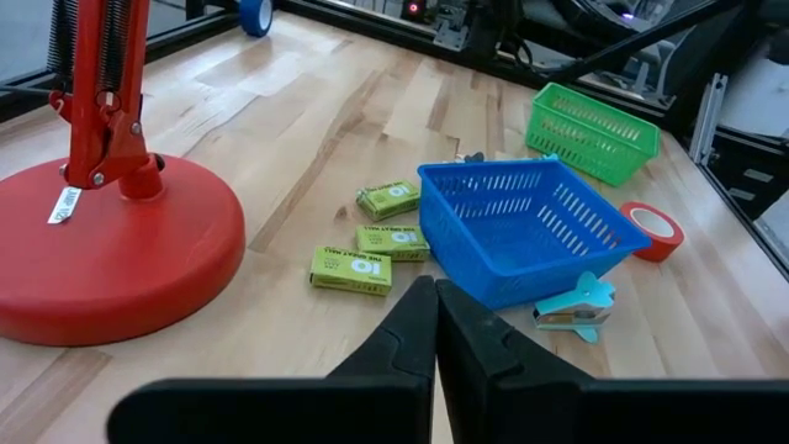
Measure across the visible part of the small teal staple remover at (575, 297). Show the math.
Real size: about 4.7 cm
Opposite edges: (567, 329), (582, 273)
Size in pixels = sqrt((582 - 567)^2 + (329 - 273)^2) = 58 px
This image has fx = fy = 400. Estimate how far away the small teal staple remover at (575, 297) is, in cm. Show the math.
Depth = focal length * real size / size in pixels = 400 * 4.7 / 58 = 32.4 cm
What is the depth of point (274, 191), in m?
0.362
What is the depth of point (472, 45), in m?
0.721
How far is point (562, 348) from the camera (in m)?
0.308
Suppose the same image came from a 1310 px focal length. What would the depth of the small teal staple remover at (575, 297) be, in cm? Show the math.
Depth = focal length * real size / size in pixels = 1310 * 4.7 / 58 = 106.2 cm
